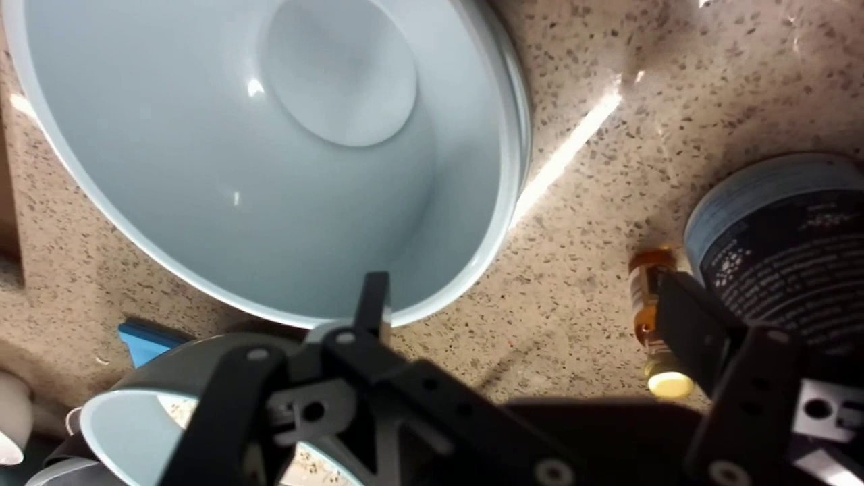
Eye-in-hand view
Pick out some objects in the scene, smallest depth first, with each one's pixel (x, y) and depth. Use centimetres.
1. dark blue labeled container: [779, 240], 18.7 cm
2. light blue bowl: [272, 156], 27.9 cm
3. blue plastic object: [144, 343], 42.3 cm
4. white cup: [16, 416], 52.3 cm

